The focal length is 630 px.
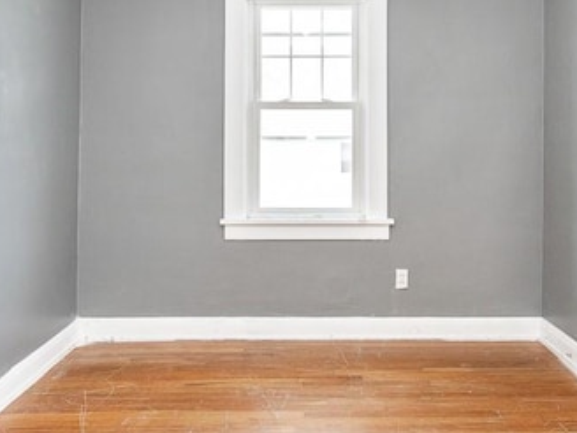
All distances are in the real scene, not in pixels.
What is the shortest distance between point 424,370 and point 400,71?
5.72 ft

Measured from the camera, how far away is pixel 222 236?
12.8ft

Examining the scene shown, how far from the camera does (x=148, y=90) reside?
381 centimetres

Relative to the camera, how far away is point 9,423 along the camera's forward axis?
278 cm

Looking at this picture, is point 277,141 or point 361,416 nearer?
point 361,416

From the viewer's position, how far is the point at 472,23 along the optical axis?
12.2 feet

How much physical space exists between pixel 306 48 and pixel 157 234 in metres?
1.47

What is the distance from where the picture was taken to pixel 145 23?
3779 mm

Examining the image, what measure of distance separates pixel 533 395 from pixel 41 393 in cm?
235

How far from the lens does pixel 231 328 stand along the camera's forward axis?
392cm

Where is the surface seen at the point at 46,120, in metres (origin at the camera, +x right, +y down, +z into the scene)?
(-1.30, -0.52, 3.38)

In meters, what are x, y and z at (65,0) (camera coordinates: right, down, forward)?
(-1.28, -1.24, 3.54)

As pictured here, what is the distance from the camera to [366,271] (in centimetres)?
389

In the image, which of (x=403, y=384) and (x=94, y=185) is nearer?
(x=403, y=384)

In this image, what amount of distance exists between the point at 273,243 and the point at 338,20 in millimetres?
1441

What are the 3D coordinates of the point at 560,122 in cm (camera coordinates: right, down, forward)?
(156, -54, 351)

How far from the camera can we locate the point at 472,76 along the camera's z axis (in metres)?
3.75

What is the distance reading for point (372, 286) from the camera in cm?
390

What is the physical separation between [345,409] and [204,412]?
2.04 ft

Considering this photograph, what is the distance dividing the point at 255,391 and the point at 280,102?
1.70 m

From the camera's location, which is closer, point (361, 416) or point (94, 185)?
point (361, 416)
